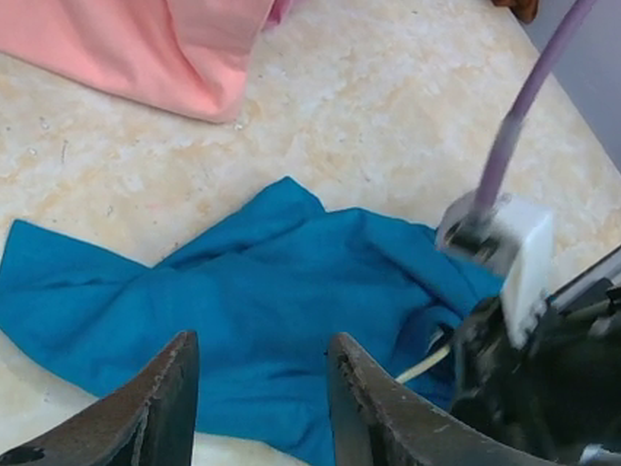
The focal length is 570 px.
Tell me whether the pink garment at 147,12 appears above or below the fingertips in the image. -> Above
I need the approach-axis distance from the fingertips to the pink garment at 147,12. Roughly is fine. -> About 35 centimeters
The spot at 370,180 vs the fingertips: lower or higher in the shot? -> Higher
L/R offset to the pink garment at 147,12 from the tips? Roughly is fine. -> Left by 9 centimeters
